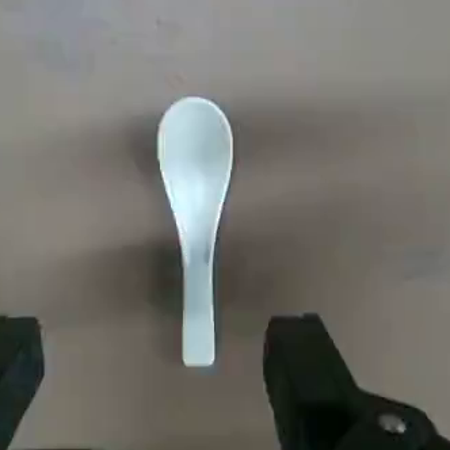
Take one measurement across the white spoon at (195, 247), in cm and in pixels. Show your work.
True size ≈ 14.3 cm
Edge pixels: (195, 98), (195, 365)
Apparent size = 365 − 98 = 267 px
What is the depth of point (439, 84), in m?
0.259
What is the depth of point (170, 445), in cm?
29.7
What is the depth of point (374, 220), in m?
0.272
